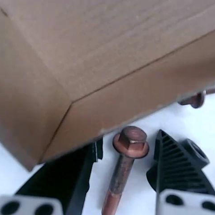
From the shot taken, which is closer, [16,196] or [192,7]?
[16,196]

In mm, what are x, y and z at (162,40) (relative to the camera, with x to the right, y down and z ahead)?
(30, -37, 111)

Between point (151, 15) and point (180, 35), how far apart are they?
0.062 feet

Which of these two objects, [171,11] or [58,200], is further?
[171,11]

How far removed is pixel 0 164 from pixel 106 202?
8.0 centimetres

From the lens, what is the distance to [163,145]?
0.369ft

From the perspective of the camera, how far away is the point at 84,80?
0.123 m

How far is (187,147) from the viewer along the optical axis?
0.116 metres

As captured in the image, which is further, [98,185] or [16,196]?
[98,185]

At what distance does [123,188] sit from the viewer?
13.7 cm

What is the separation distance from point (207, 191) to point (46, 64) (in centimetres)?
10.4

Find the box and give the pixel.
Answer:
[103,58]

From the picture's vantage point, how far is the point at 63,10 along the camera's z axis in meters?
0.108

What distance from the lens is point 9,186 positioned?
0.154 m

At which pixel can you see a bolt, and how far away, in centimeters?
(121,177), 13.1 centimeters

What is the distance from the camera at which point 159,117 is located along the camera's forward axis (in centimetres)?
12.5

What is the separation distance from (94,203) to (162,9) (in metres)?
0.140

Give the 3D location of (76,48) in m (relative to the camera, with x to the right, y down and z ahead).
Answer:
(-0.017, -0.034, 0.115)

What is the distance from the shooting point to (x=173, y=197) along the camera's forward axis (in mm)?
77
